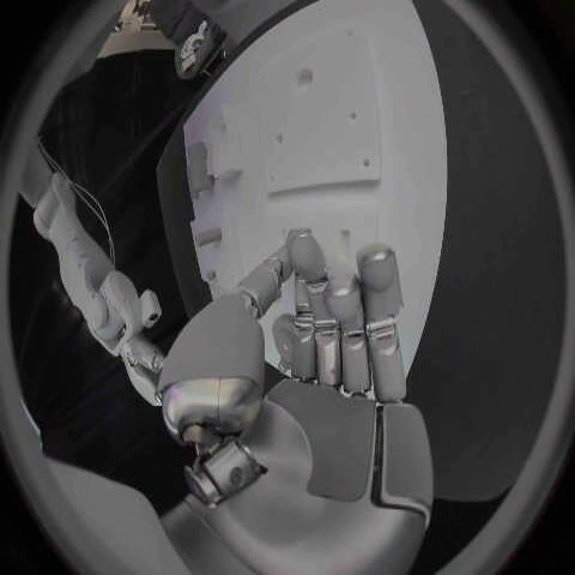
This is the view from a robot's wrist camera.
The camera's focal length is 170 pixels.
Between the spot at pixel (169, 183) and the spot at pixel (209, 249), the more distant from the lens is the spot at pixel (169, 183).
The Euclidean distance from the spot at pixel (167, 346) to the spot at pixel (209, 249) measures 129.9 centimeters.
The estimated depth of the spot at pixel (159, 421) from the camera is 61.7 centimeters.
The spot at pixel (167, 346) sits 110.5 centimeters from the camera.
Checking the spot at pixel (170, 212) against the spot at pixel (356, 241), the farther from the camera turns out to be the spot at pixel (170, 212).
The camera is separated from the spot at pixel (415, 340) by 12.1 centimeters.
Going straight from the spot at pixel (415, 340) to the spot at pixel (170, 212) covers 60.0 centimeters.
